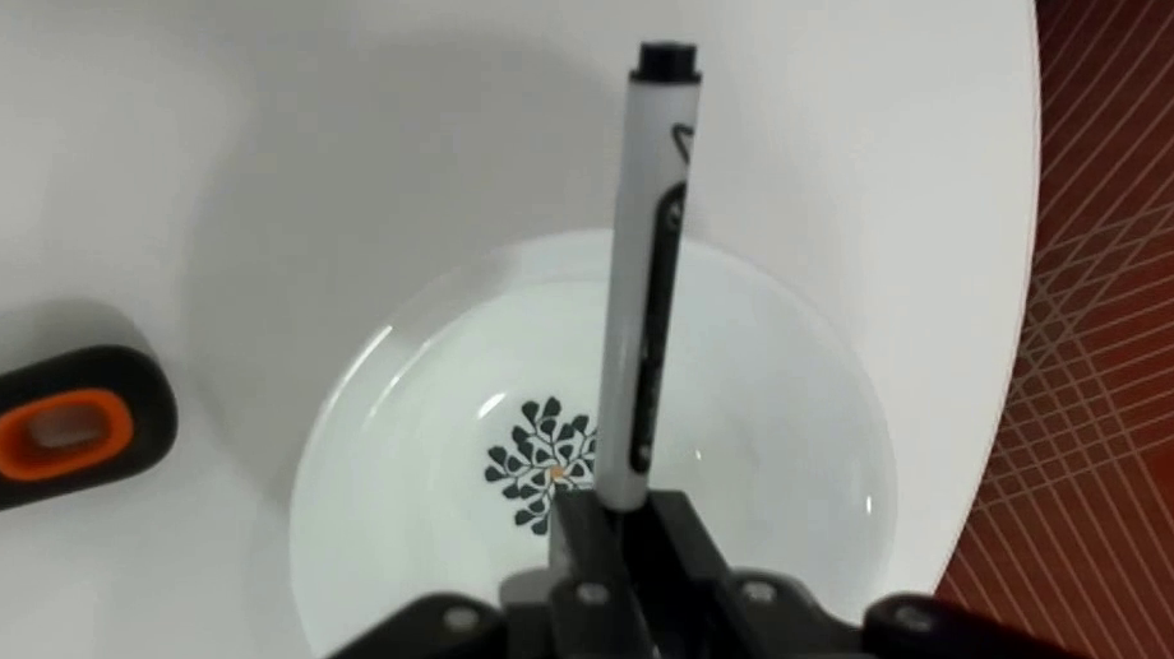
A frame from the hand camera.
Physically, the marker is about 76 mm in length.
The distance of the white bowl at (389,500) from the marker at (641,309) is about 132 mm.
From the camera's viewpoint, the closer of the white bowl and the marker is the marker.
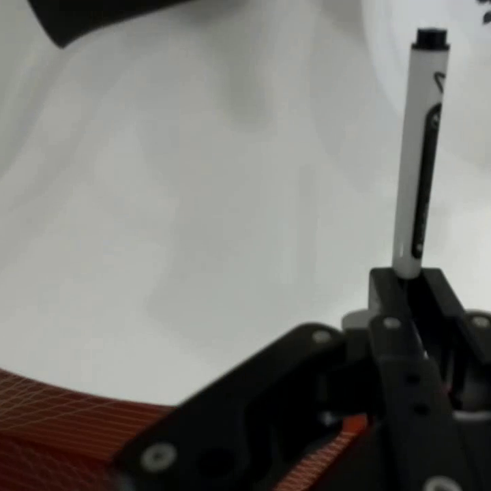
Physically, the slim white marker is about 75 mm in length.
